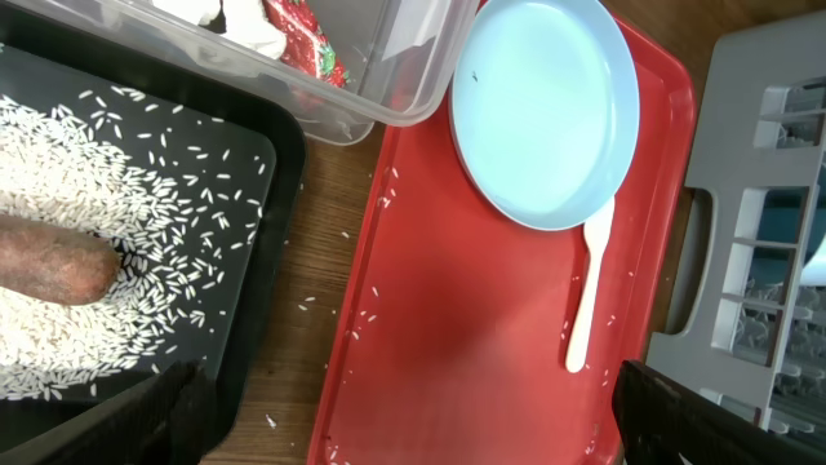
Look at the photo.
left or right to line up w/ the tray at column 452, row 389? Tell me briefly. Right, as far as I can tell.
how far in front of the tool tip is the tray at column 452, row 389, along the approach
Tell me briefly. Roughly 0.164 m.
